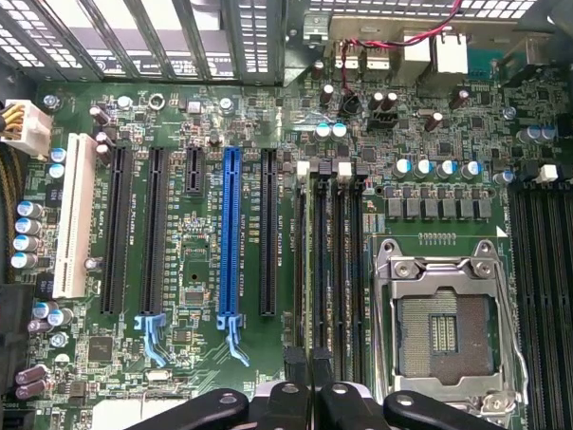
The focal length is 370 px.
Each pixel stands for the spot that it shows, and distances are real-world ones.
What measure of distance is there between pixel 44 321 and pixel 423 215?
0.211 metres

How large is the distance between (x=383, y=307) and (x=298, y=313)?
47mm

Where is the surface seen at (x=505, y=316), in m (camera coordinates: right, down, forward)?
(0.121, 0.056, 0.204)

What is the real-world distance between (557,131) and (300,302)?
18.9cm

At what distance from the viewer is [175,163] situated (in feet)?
0.704

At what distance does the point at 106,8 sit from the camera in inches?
6.45

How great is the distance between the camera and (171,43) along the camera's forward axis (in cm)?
18.8

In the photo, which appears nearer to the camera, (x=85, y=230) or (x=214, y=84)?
(x=85, y=230)

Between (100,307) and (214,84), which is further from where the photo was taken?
(214,84)

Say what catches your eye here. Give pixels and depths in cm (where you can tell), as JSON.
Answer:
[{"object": "green board", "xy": [203, 245], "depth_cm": 20.7}, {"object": "ram", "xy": [308, 273]}, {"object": "socket", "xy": [441, 334], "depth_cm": 20.1}]

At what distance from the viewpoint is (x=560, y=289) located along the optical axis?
207mm

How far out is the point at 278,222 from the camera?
0.211 m

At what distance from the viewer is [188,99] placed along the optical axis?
222 mm

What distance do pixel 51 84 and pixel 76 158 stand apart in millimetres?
57

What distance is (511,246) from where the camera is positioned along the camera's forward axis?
0.214 m

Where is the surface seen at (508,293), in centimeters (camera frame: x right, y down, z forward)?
(12.6, 4.5, 20.9)

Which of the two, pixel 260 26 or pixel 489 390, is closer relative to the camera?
pixel 260 26

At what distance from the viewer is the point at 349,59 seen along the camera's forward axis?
213 mm
